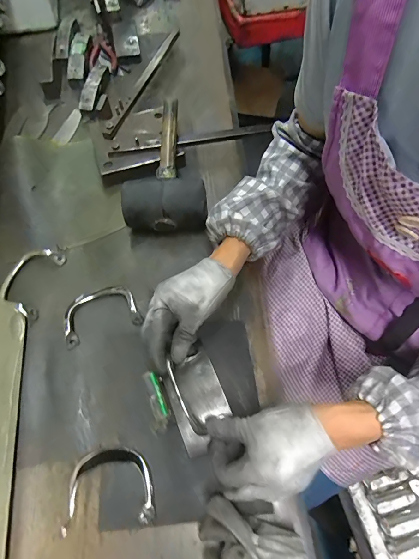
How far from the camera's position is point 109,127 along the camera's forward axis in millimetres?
521

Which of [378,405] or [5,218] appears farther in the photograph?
[5,218]

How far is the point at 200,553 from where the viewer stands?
1.017 ft

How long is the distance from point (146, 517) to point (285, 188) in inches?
15.31

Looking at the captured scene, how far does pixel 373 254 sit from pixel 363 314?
5.52 inches

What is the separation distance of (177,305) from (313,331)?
23.6 centimetres

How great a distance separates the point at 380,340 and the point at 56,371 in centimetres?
42.8

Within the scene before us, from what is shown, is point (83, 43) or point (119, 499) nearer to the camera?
point (119, 499)

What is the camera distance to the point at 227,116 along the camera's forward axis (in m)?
0.66

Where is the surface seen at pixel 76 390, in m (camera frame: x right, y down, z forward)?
(-0.161, 0.134, 0.380)

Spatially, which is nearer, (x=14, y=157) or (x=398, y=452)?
(x=398, y=452)

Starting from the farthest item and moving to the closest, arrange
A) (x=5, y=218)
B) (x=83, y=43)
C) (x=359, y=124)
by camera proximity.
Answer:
1. (x=83, y=43)
2. (x=5, y=218)
3. (x=359, y=124)

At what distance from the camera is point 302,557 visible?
273 mm

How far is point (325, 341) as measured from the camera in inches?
18.59

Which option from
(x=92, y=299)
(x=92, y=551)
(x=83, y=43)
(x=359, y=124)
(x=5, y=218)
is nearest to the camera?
(x=359, y=124)

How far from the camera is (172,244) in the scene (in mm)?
472

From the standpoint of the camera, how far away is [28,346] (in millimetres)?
398

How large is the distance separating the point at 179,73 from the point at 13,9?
37.5cm

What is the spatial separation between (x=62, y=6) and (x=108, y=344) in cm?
91.1

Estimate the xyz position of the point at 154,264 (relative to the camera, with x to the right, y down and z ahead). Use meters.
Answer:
(-0.080, -0.022, 0.458)

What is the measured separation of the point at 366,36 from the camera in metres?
0.21

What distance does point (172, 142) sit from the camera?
1.600 feet

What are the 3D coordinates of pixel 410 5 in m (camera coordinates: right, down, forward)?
(0.122, -0.166, 0.191)
